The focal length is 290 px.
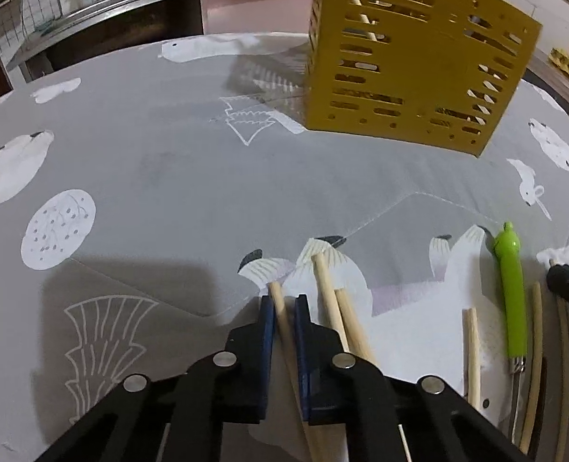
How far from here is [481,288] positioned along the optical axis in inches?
5.10

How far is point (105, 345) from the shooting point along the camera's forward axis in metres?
0.106

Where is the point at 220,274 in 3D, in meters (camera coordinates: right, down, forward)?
(-0.030, 0.020, 0.130)

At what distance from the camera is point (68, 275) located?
0.399 ft

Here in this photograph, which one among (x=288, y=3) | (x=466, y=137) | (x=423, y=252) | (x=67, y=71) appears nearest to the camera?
(x=423, y=252)

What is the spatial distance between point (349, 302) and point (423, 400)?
6.6cm

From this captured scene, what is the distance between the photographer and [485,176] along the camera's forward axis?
181 millimetres

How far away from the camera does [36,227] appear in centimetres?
13.5

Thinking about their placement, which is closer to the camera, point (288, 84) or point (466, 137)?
point (466, 137)

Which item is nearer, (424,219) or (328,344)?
(328,344)

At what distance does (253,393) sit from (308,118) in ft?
0.554

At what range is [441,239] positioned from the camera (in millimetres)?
146

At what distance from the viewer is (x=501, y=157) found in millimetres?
197

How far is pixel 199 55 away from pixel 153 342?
0.264m

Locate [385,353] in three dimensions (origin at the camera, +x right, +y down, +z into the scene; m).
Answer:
(0.044, 0.054, 0.113)

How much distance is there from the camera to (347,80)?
0.159m

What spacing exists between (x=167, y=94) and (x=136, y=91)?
3.7 centimetres

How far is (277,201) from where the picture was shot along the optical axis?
154 mm

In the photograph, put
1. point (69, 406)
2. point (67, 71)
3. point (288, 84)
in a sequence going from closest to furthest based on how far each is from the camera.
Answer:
point (69, 406) < point (288, 84) < point (67, 71)

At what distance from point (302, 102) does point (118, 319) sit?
19.0cm

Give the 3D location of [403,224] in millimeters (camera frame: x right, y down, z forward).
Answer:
(66, -4, 151)

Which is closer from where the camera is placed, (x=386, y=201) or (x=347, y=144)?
(x=386, y=201)

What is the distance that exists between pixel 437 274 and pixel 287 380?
92 millimetres
